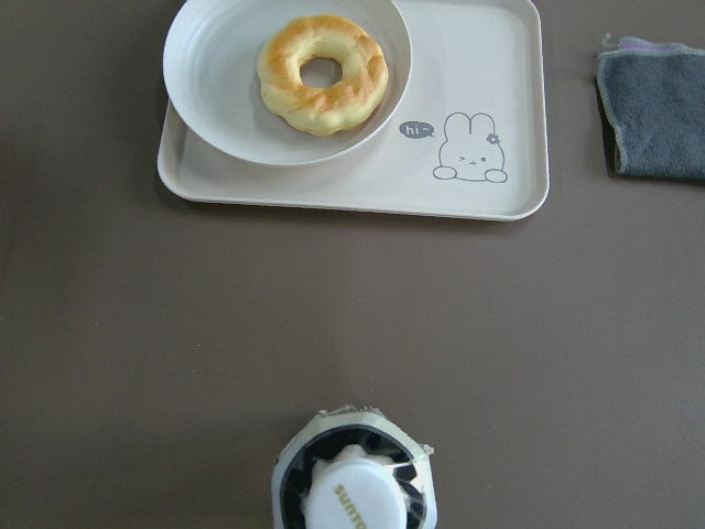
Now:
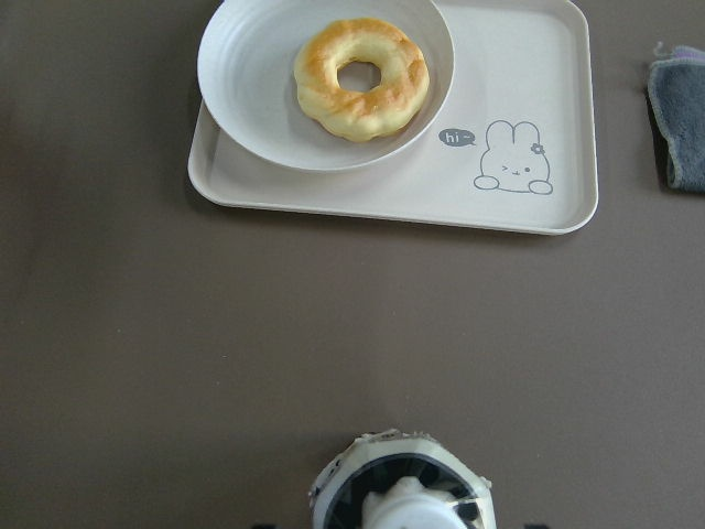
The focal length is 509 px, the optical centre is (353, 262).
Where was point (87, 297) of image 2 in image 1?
[63, 292]
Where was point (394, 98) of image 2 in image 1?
[355, 93]
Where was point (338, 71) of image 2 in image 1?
[301, 67]
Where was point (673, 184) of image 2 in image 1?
[620, 170]
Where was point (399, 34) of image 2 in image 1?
[358, 31]
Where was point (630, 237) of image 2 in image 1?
[580, 221]
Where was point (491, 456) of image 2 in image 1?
[451, 430]
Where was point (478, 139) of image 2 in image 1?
[437, 131]
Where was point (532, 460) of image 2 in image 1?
[489, 431]
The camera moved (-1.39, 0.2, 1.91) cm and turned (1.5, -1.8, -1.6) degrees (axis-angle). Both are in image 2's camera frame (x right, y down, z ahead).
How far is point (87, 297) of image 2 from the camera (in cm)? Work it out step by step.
Same point in image 1: (63, 292)
Lens distortion: small
Corrected for the turn = (63, 292) rotated by (-1.5, 1.8, 1.6) degrees = (82, 297)
Parallax in x = 82 - 87 = -5 px, too small to triangulate
Estimated depth ~ 36.6 cm
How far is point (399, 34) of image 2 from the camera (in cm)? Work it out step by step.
Same point in image 1: (358, 31)
Lens distortion: small
Corrected for the turn = (358, 31) rotated by (-1.5, 1.8, 1.6) degrees = (380, 47)
Parallax in x = 380 - 399 = -19 px
Pixels from centre = 380 - 353 = 27 px
Depth = (focal length * move right - pixels from centre * move ahead) / parallax = (509 * (-1.39) - 27 * 1.91) / (-19) = (-707.51 - 51.57) / (-19) = -759.08 / (-19) = 40.0 cm
